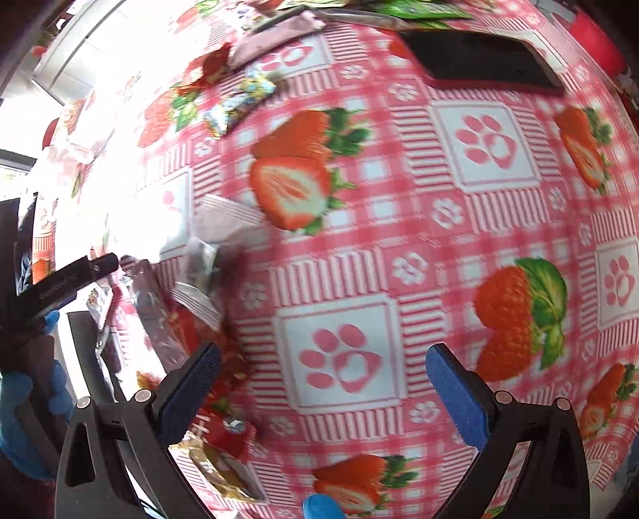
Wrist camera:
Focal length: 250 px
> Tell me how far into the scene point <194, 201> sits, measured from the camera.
179 mm
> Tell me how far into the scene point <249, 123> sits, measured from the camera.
167 mm
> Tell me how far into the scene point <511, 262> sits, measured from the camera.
130 mm
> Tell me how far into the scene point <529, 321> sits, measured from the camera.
126 mm
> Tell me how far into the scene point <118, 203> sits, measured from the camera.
206 mm
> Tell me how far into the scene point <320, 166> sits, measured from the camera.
157 mm
